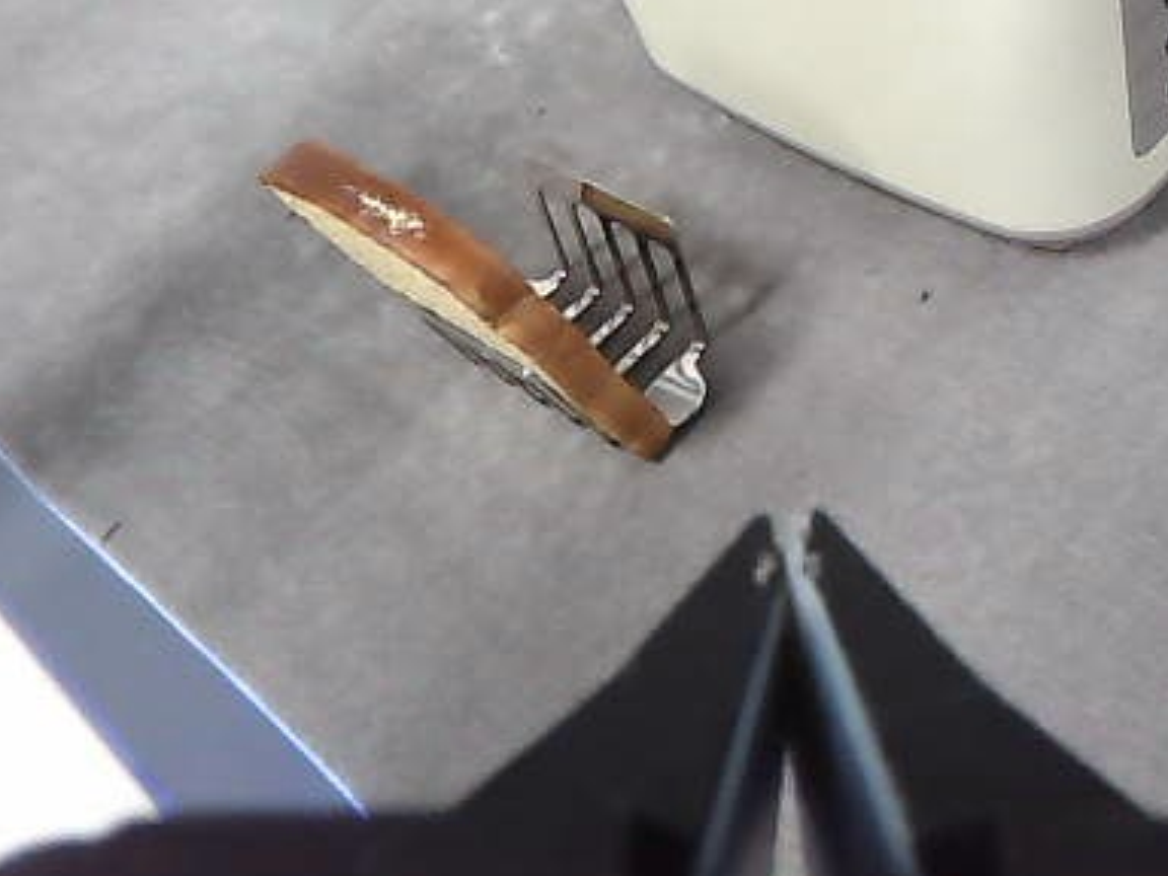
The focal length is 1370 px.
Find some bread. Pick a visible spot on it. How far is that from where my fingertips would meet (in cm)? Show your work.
Where the fingertips would meet: at (801, 613), depth ≈ 12.3 cm
Bread: at (396, 235), depth ≈ 37.5 cm
Forward = object depth - fingertip depth = 37.5 - 12.3 = 25.2 cm
Right of the fingertips ≈ -10.9 cm
Down from the fingertips ≈ -4.3 cm
Distance = √(forward² + right² + down²) = √(25.2² + (-10.9)² + (-4.3)²) = 27.8 cm
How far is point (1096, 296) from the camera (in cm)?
48.4
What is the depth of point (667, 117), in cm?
58.8
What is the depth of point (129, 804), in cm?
46.3
